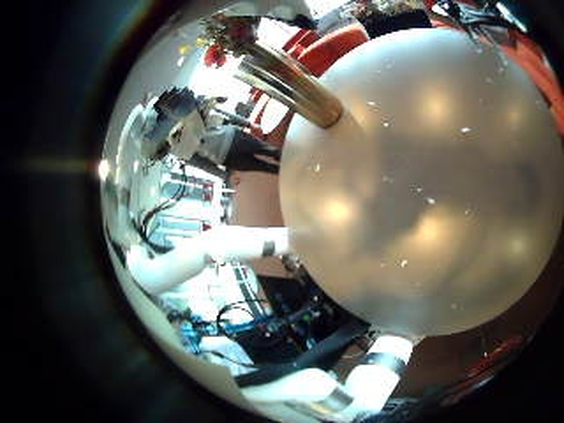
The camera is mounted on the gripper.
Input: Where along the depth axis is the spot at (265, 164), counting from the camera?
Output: 1298 mm
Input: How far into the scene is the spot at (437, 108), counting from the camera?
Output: 203 mm
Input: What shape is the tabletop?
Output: Round
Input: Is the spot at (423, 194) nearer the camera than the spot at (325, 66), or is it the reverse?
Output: the spot at (423, 194)
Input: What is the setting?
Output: It is a bright indoor room with robotic equipment around a table.
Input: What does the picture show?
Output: A fisheye view shows a pale round table with a shiny gold vase of flowers on it, white robot arms beside it, and red seating in the background.
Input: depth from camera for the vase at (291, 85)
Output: 231 mm
